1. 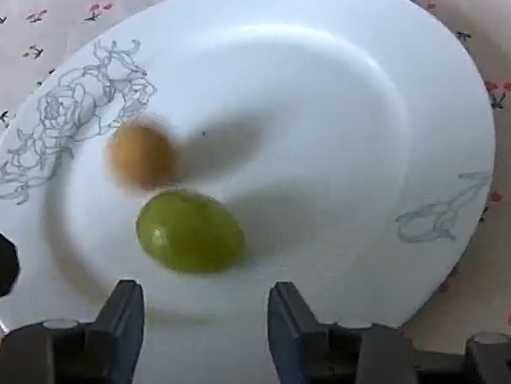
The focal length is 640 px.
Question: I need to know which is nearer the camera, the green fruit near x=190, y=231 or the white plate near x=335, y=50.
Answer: green fruit

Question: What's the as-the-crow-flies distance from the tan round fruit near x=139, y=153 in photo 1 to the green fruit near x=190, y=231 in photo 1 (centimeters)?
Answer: 5.0

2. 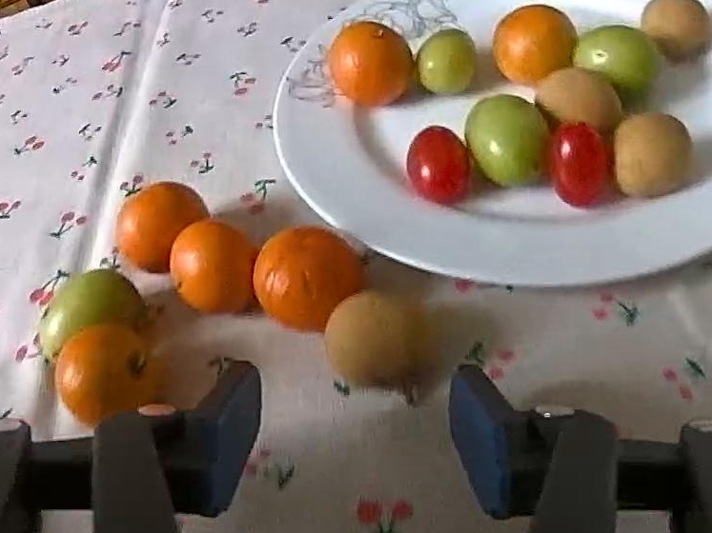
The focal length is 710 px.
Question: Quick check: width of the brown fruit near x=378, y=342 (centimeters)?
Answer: 3.2

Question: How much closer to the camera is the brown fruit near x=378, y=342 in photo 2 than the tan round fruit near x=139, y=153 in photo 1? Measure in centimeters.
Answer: 5.8

